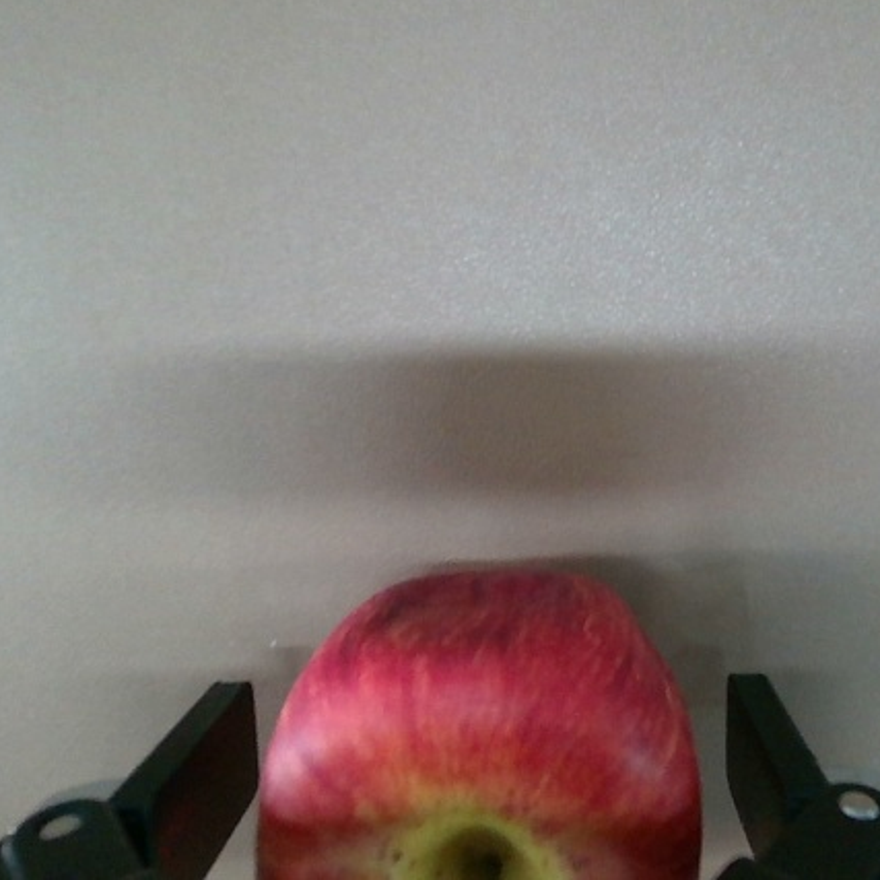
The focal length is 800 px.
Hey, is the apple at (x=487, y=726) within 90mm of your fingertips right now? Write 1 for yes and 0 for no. 1
